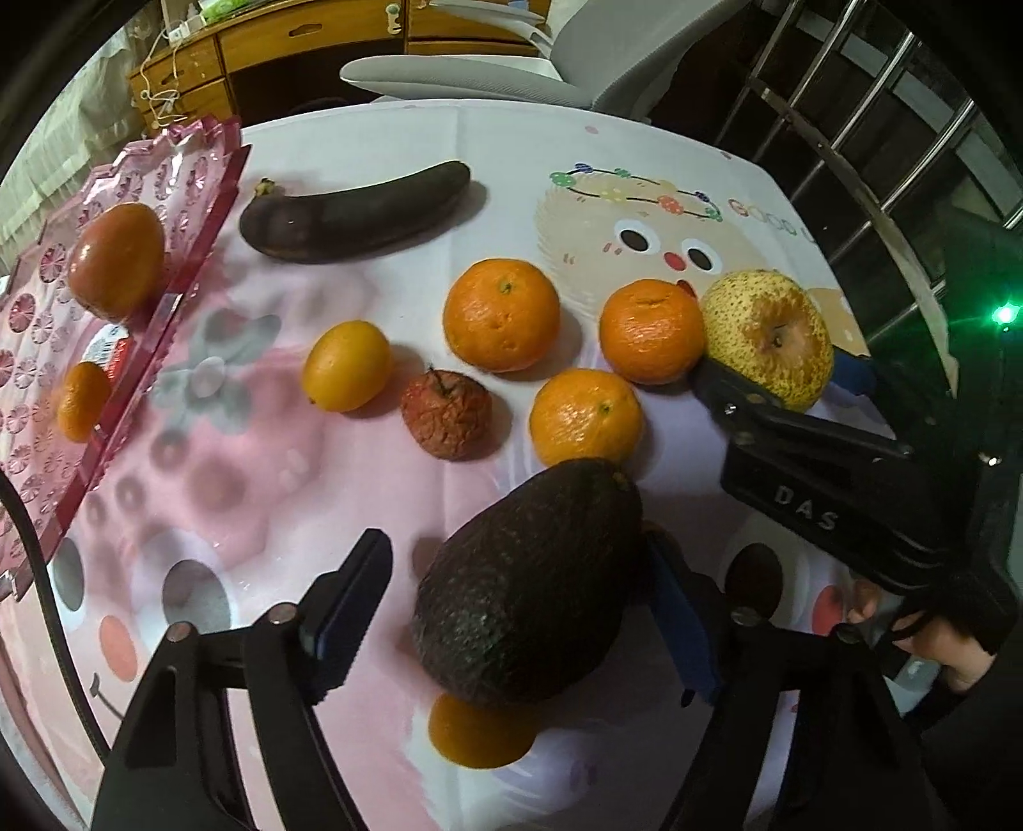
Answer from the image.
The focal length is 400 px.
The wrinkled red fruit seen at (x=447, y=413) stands 3 centimetres high.
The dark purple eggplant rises 3 centimetres from the table.
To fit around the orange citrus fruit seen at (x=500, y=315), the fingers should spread 4 centimetres.
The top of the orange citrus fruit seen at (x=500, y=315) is 4 centimetres above the table.
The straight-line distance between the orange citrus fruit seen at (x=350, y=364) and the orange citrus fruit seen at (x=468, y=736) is 13 centimetres.
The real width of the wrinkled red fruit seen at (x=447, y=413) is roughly 3 centimetres.
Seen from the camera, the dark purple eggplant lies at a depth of 15 centimetres.
